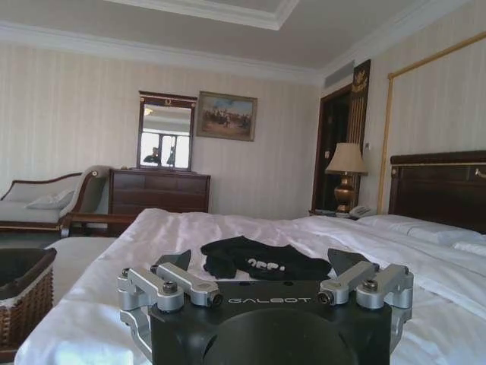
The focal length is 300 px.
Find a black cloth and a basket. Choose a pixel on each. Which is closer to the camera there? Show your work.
Black cloth: at (267, 262), depth ≈ 97.5 cm
Basket: at (24, 289), depth ≈ 66.7 cm
Comparison: 66.7 < 97.5
Closer: basket
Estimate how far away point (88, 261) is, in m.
1.436
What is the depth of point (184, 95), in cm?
388.4
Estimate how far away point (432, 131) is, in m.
2.286
